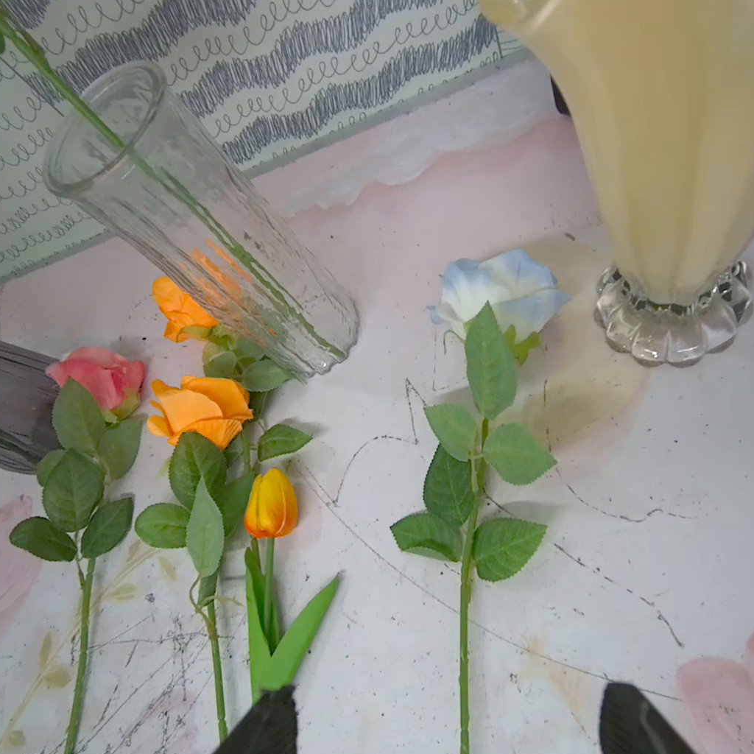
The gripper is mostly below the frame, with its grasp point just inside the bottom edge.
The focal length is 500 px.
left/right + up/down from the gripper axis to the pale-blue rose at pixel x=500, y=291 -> 3.1 centimetres to the right, then 2.6 centimetres up
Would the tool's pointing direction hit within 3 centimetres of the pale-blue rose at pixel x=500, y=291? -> Nope
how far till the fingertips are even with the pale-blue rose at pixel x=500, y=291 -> About 23.4 centimetres
